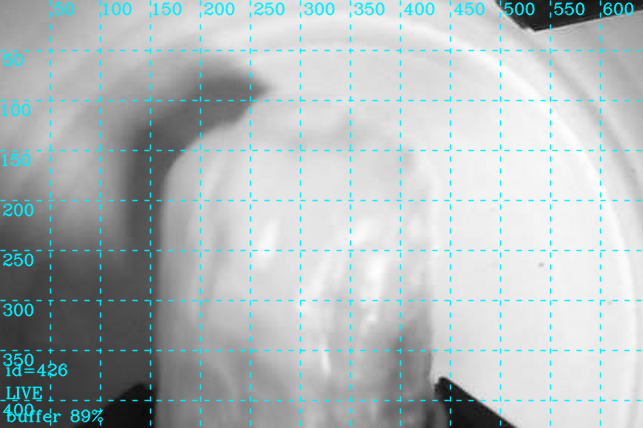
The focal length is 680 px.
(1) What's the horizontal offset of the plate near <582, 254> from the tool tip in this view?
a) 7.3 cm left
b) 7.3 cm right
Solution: b
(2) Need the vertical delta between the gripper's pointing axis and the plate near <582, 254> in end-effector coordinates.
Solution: 0.6 cm up
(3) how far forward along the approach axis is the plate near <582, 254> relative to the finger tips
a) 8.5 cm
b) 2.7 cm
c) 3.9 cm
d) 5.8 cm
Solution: d
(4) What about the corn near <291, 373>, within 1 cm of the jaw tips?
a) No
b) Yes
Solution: a
